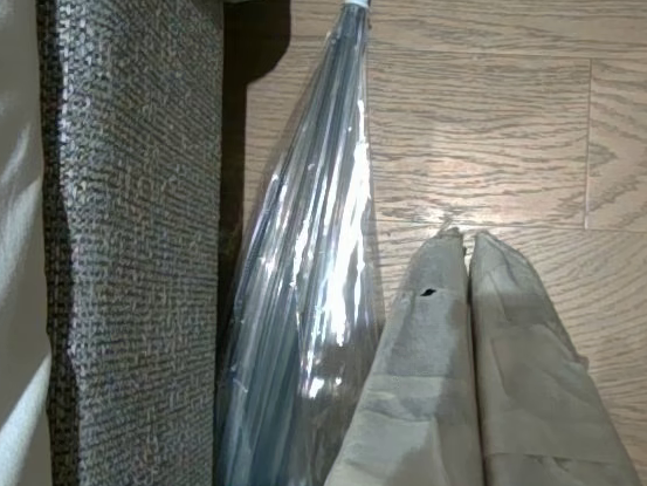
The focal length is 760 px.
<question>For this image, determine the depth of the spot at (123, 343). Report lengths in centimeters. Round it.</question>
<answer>32 cm.</answer>
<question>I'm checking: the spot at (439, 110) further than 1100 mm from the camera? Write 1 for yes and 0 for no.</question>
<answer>0</answer>
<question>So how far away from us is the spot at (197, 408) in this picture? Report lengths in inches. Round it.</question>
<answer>17 in.</answer>
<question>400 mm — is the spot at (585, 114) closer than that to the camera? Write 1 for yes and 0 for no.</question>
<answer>0</answer>
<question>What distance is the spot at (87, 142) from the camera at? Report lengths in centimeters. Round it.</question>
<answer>29 cm.</answer>
